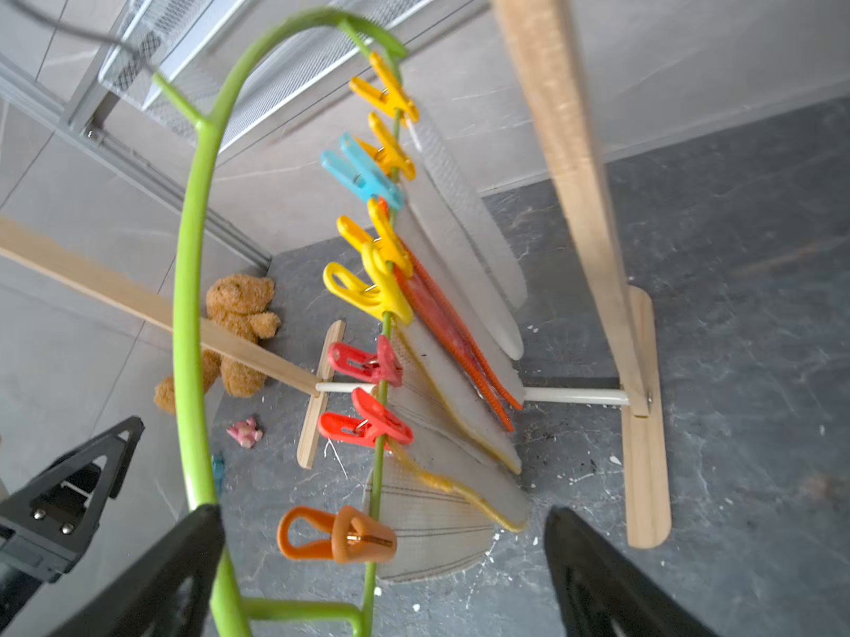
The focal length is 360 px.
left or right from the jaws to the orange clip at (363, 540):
Left.
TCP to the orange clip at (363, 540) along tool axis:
0.03 m.
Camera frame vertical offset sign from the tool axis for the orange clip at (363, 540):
Down.
